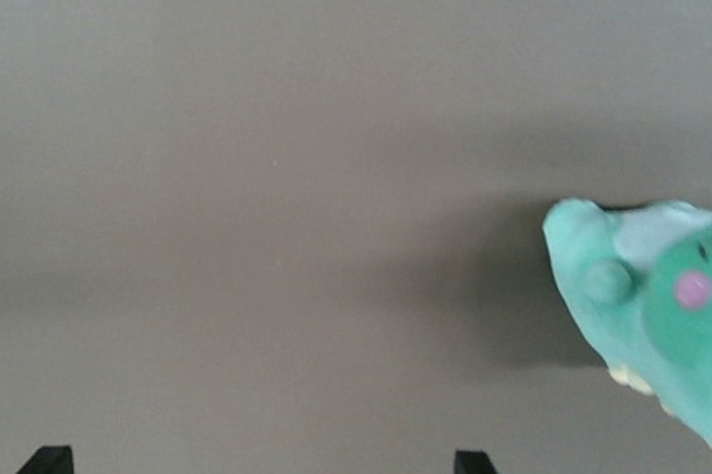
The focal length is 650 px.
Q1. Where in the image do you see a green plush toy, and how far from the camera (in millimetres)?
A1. <709, 329>, 290 mm

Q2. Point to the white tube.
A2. No white tube in view, so I can't say.

